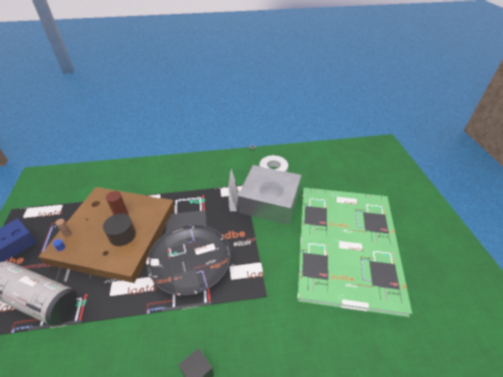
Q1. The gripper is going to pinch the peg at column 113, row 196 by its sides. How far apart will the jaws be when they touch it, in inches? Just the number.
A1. 1

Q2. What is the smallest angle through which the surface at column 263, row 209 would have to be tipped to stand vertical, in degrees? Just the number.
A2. 0

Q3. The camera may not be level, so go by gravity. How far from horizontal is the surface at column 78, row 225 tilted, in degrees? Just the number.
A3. 0

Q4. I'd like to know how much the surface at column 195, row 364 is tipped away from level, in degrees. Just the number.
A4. 0

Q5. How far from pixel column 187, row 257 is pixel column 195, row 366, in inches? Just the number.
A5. 7

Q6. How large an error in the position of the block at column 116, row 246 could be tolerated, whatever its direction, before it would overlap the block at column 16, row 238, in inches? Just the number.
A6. 2

